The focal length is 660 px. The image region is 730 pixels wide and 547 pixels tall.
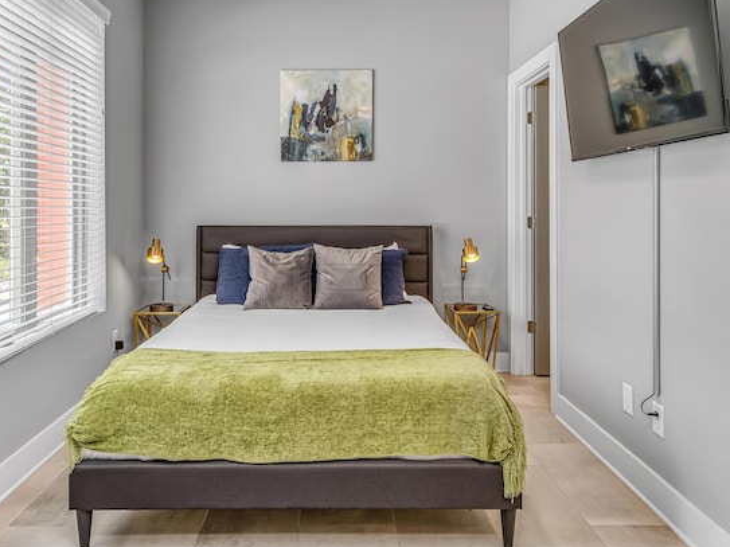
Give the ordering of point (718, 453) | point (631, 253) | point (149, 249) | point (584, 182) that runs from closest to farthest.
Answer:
point (718, 453), point (631, 253), point (584, 182), point (149, 249)

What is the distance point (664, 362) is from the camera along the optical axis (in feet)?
8.72

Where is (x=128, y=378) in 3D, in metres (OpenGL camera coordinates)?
(-0.87, -0.38, -2.39)

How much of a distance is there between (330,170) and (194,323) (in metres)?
1.75

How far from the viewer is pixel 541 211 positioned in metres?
4.71

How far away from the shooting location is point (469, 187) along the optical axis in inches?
191

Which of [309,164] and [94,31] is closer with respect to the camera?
[94,31]

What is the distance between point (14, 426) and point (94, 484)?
0.86 metres

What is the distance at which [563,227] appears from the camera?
374 cm

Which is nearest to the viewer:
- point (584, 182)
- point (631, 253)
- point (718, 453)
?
point (718, 453)

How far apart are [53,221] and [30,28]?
3.10 ft

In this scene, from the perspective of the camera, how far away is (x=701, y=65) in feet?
7.01

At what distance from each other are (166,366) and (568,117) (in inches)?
89.3

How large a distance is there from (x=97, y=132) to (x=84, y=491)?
2311mm

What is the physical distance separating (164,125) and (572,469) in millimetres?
3546

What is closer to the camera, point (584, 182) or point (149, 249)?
point (584, 182)

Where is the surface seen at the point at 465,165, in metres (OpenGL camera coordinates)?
(0.74, 0.79, -4.84)

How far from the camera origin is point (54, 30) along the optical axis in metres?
3.22

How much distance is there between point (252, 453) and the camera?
2.32 metres

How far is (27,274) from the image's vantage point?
296 cm

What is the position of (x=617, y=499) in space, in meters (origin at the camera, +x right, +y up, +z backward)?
(1.07, -0.95, -2.79)

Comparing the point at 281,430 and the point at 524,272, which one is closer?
the point at 281,430

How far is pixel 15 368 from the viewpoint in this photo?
289 cm
